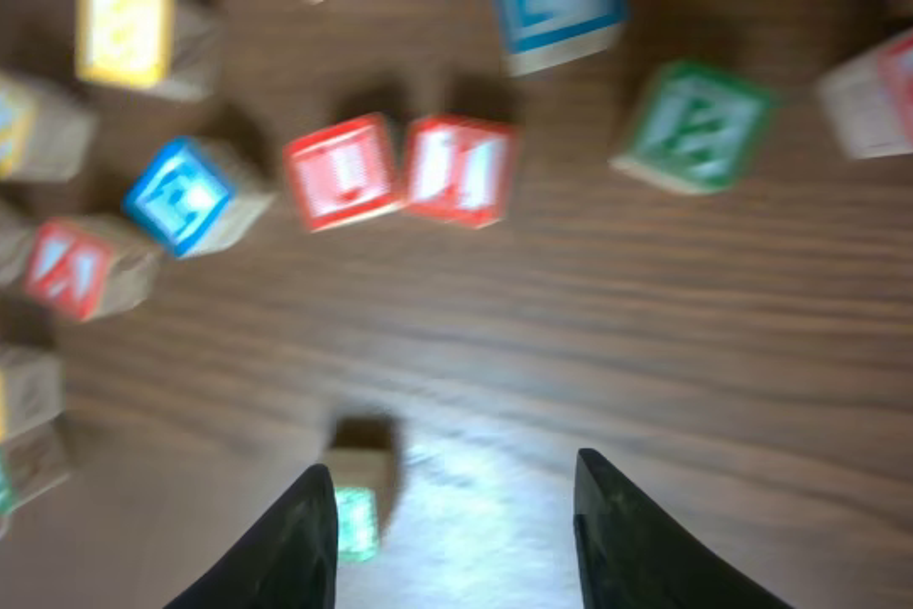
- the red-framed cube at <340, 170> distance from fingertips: 0.118 m
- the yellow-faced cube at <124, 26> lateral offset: Left by 0.106 m
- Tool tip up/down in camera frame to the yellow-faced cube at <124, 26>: Up
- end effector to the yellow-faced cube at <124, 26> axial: 0.131 m
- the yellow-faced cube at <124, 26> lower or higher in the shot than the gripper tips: Higher
